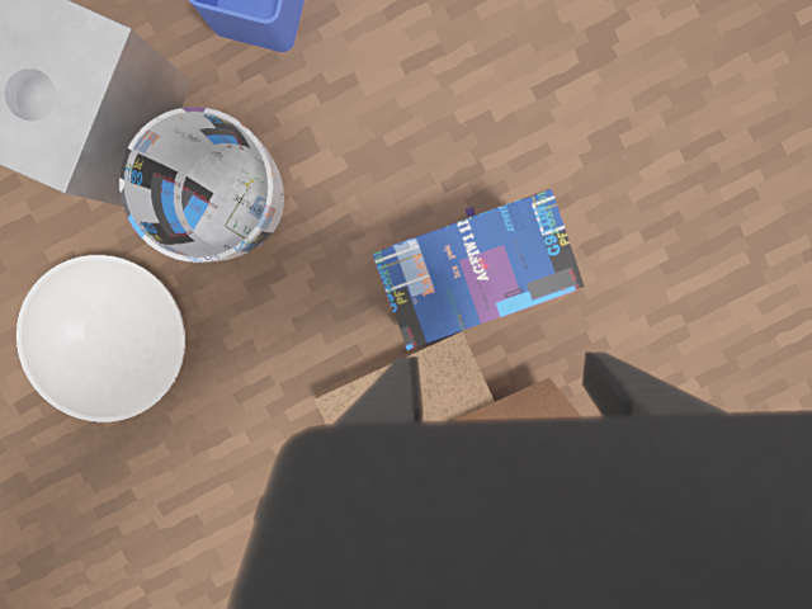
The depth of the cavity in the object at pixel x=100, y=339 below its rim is 2.3 centimetres.
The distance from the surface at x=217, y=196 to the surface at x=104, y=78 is 9.3 centimetres.
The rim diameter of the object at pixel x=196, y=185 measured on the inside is 7.7 centimetres.
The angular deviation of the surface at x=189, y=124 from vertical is 4°.
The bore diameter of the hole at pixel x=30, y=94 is 2.6 centimetres.
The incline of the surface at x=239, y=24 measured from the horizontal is 90°.
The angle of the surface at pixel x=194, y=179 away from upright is 89°.
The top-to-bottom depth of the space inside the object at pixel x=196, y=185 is 5.7 centimetres.
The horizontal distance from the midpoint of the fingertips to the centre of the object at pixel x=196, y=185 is 15.5 centimetres.
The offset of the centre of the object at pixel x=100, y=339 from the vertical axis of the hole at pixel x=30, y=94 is 12.8 centimetres.
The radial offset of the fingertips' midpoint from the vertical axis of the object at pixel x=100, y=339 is 21.0 centimetres.
